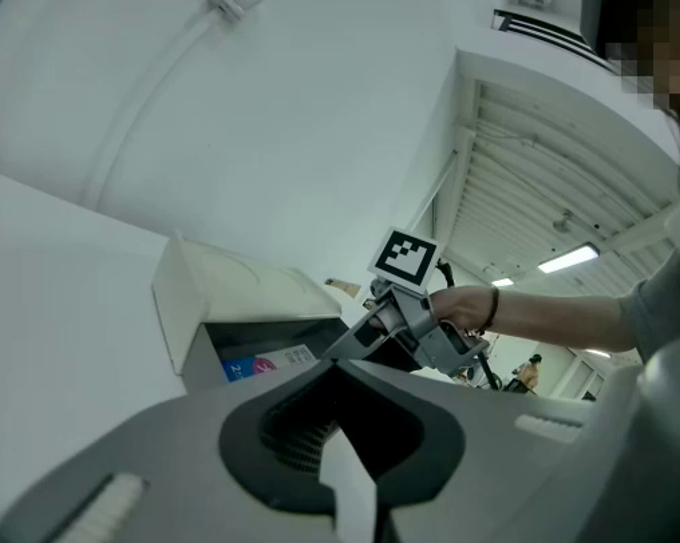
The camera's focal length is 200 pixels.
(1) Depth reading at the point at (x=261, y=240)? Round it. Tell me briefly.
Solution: Looks like 66cm.
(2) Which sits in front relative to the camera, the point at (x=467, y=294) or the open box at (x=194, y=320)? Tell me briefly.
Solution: The open box at (x=194, y=320) is closer to the camera.
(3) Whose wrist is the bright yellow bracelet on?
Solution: The bracelet on the person's wrist is dark, not bright yellow.
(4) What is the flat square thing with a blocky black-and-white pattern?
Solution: It is a fiducial marker, mounted on the device the person is holding.
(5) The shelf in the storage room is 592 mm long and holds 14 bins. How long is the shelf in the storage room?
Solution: The shelf in the storage room is 592 mm long.
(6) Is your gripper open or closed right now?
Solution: Closed, with the tips together.
